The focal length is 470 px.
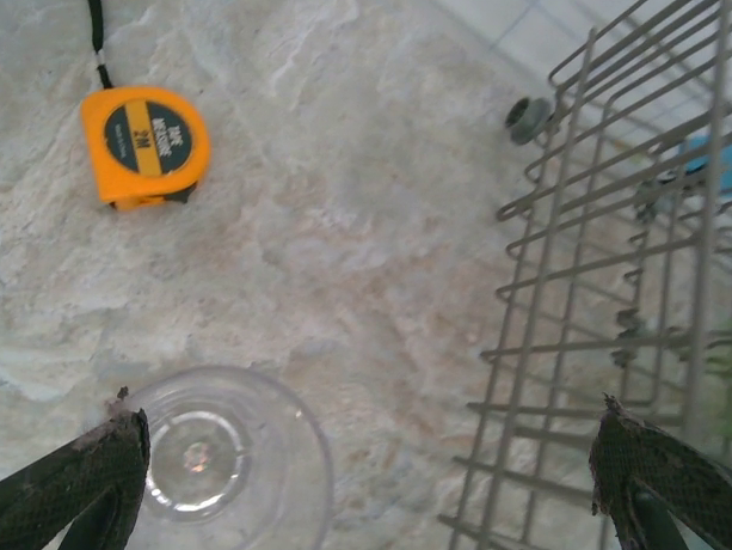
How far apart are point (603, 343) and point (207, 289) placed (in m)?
0.263

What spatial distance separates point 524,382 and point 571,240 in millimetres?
121

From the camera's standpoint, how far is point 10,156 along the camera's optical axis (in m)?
0.226

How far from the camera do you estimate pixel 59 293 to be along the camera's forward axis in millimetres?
222

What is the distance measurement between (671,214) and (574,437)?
0.216m

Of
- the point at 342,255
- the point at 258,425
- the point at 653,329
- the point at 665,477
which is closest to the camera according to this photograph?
the point at 665,477

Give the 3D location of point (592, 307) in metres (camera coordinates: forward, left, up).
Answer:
(0.357, -0.174, -0.025)

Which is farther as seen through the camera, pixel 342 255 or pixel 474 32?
pixel 474 32

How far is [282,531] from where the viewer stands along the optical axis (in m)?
0.238

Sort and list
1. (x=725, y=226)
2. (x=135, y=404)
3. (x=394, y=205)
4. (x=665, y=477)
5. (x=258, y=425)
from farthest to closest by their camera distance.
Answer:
1. (x=725, y=226)
2. (x=394, y=205)
3. (x=258, y=425)
4. (x=135, y=404)
5. (x=665, y=477)

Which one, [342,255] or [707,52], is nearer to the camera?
[342,255]

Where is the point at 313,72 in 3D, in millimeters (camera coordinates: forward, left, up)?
(305, 34, 132)

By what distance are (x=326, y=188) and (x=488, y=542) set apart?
0.235 m

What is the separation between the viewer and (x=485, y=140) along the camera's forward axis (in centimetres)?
35.2

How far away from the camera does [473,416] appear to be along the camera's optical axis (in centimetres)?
29.6

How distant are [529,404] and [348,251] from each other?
161mm

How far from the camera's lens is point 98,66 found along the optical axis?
244 mm

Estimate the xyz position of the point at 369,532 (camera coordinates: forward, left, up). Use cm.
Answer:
(25.5, -0.2, -14.1)

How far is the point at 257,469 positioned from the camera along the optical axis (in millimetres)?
239

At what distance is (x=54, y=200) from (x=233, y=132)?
0.100 metres

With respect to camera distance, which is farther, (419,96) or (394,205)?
(419,96)

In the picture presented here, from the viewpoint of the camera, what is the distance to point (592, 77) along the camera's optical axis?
0.363 meters

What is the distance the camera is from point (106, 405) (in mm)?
219
